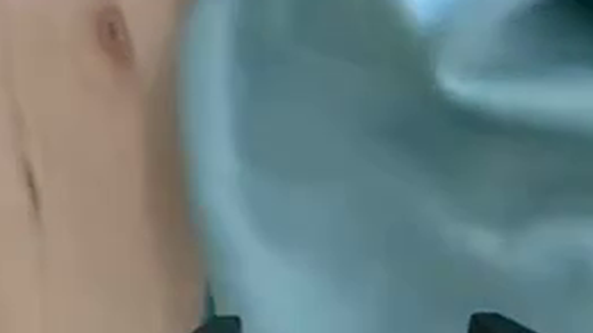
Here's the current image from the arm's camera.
Find the depth of the pale blue towel at (x=537, y=119).
A. 310mm
B. 67mm
C. 144mm
D. 31mm
C. 144mm

How far is point (x=117, y=172) from me, looking through this camera?
A. 174mm
B. 91mm
C. 25mm
D. 48mm
A. 174mm

Which one is closer up, point (x=486, y=272) or point (x=51, y=46)?
A. point (x=51, y=46)
B. point (x=486, y=272)
B. point (x=486, y=272)

what's the real distance the pale blue towel at (x=537, y=119) to point (x=338, y=188)
A. 105mm
B. 28mm
C. 43mm
D. 67mm
C. 43mm

how far away is point (x=74, y=165) from the camera in this shot
A. 175mm
B. 272mm
A. 175mm

Need depth of point (x=76, y=277) from the camera.
A. 78mm
B. 36mm
C. 363mm
D. 168mm
D. 168mm

please estimate depth for point (x=76, y=245)
A. 170mm
B. 366mm
A. 170mm

Say the depth of point (x=338, y=188).
A. 83mm
B. 161mm
B. 161mm

